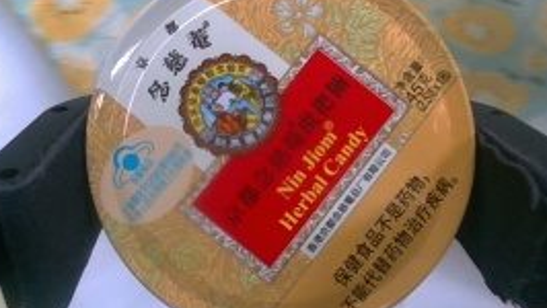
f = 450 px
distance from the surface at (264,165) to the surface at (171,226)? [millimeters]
approximately 18mm

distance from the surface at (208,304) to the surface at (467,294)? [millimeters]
approximately 207mm

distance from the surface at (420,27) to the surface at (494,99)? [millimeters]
approximately 235mm

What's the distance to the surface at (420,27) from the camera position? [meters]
approximately 0.076m

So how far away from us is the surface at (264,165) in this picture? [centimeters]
approximately 7.2cm

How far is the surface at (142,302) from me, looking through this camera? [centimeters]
approximately 20.6cm

